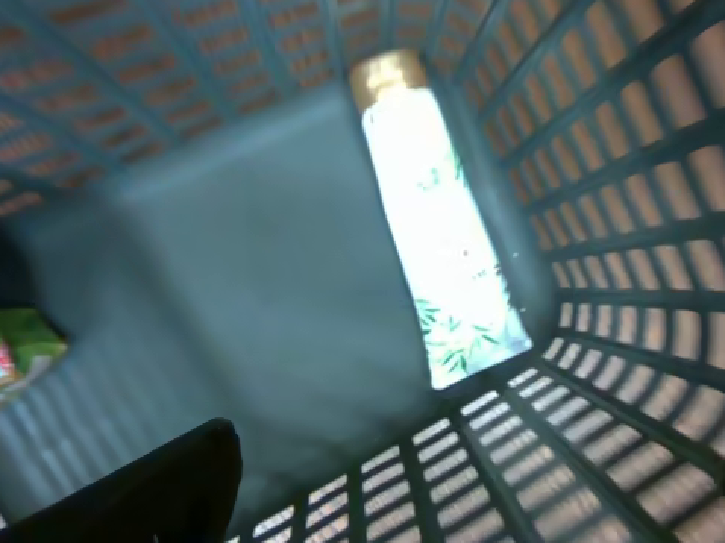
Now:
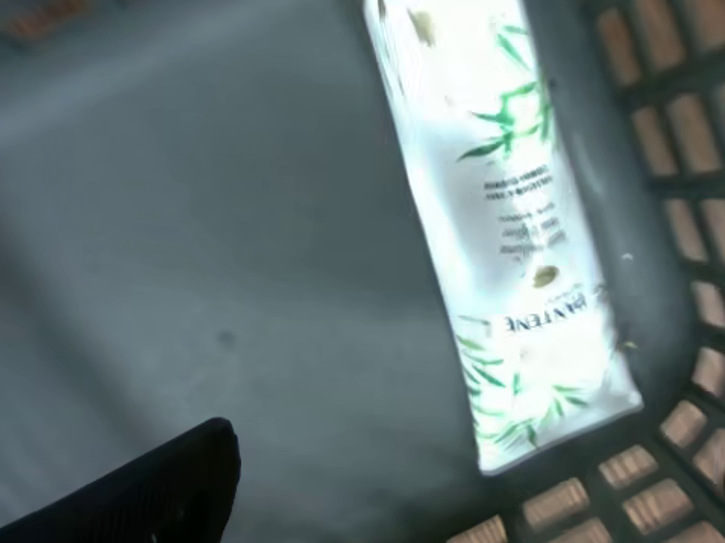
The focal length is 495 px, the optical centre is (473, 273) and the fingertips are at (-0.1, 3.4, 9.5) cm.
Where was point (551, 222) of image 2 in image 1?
[464, 225]
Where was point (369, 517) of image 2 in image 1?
[359, 429]
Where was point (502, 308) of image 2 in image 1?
[439, 275]
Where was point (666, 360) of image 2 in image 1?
[543, 315]
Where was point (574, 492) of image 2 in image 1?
[494, 398]
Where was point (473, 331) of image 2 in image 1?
[423, 293]
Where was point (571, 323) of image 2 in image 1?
[480, 283]
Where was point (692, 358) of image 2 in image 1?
[557, 311]
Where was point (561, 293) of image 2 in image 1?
[473, 265]
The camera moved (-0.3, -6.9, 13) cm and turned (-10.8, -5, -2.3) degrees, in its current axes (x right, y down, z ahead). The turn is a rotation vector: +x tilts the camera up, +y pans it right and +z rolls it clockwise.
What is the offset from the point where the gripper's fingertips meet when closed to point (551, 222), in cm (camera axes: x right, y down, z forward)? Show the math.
Same point in image 1: (464, 225)
Lens distortion: small
Corrected for the turn = (464, 225) rotated by (10.8, 5, 2.3) degrees = (512, 128)
Parallax in y = 128 − 222 = -94 px
Pixels from centre = 128 − 273 = -145 px
Depth = (focal length × move down − pixels from centre × move ahead) / parallax = (495 × (-6.9) − (-145) × 13) / (-94) = (-3415.5 − (-1885)) / (-94) = -1530.5 / (-94) = 16.3 cm
Right of the camera = (x − centre x) × depth / focal length = (551 − 473) × 16.3 / 495 = 2.6 cm
Down from the camera = (y − centre y) × depth / focal length = (222 − 273) × 16.3 / 495 = -1.7 cm
From the fingertips = (right, down, depth) − fingertips = (2.6, -1.7, 16.3) − (-0.1, 3.4, 9.5) = (2.7, -5.1, 6.8) cm
Between the fingers? no
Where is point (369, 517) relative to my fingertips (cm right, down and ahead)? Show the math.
Same point in image 1: (359, 429)
Lens distortion: small
Corrected for the turn = (359, 429) rotated by (10.8, 5, 2.3) degrees = (403, 326)
Parallax in y = 326 − 517 = -191 px
Pixels from centre = 326 − 273 = 53 px
Depth = (focal length × move down − pixels from centre × move ahead) / parallax = (495 × (-6.9) − 53 × 13) / (-191) = (-3415.5 − 689) / (-191) = -4104.5 / (-191) = 21.5 cm
Right of the camera = (x − centre x) × depth / focal length = (369 − 473) × 21.5 / 495 = -4.5 cm
Down from the camera = (y − centre y) × depth / focal length = (517 − 273) × 21.5 / 495 = 10.6 cm
From the fingertips = (right, down, depth) − fingertips = (-4.5, 10.6, 21.5) − (-0.1, 3.4, 9.5) = (-4.4, 7.2, 12.0) cm
Between the fingers? no
